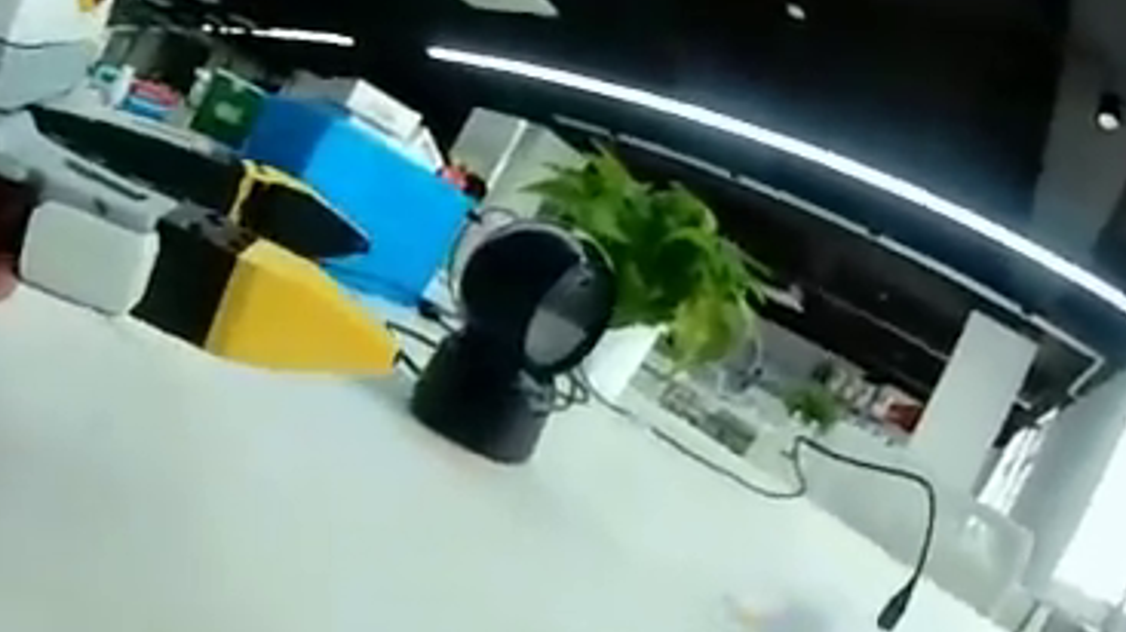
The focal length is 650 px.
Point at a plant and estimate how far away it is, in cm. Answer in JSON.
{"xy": [685, 280], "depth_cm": 81.6}
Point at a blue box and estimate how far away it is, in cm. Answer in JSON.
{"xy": [412, 216], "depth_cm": 67.2}
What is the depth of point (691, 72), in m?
3.870
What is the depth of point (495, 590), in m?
0.230
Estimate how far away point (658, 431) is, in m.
0.815
